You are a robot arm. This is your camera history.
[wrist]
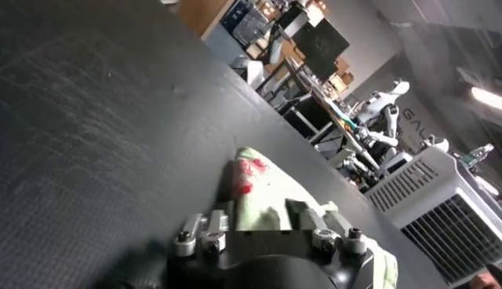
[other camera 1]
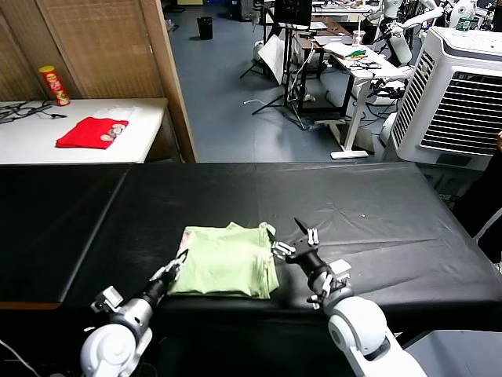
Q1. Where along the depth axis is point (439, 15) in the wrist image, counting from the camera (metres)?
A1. 5.20 meters

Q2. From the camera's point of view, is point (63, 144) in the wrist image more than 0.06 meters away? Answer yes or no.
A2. yes

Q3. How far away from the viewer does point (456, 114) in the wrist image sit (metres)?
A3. 6.18 meters

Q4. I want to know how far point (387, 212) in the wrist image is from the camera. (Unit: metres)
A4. 1.41 meters

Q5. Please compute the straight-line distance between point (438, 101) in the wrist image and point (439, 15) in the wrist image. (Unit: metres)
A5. 2.04 meters

